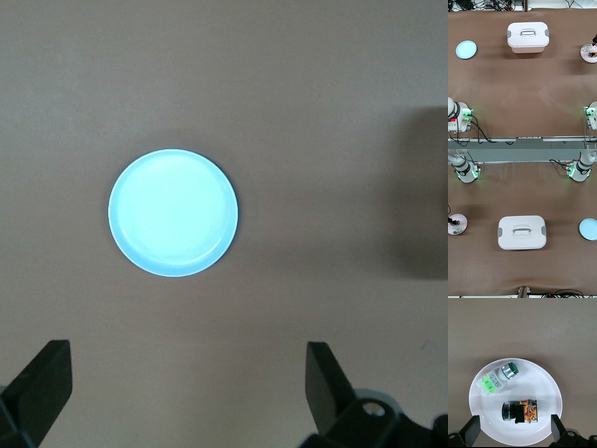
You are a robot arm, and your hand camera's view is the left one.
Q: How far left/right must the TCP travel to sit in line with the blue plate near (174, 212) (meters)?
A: left by 0.048 meters
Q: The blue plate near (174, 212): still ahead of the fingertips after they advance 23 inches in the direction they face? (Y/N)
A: N
